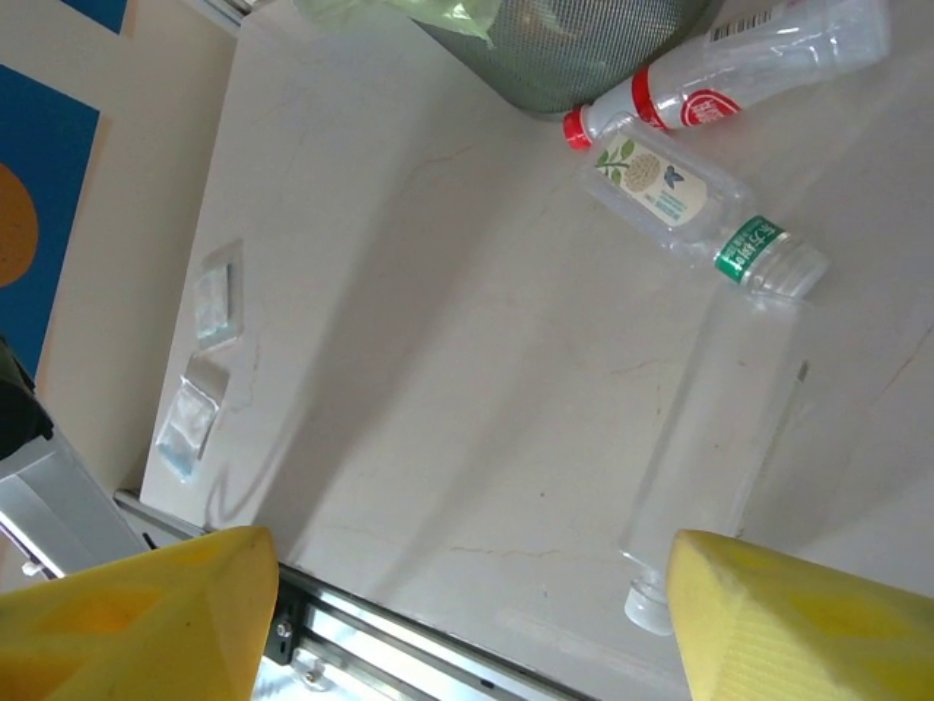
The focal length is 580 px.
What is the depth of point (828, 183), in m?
0.355
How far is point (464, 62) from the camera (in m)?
0.435
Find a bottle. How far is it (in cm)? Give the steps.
Location: (803, 43)
Edges: (712, 30), (741, 110)
Size in pixels = sqrt((741 - 712)^2 + (110 - 30)^2) = 85 px
Physical size ≈ 5.2 cm
Distance = focal length * physical size / size in pixels = 580 * 5.2 / 85 = 35.5 cm
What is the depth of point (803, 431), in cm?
33.9
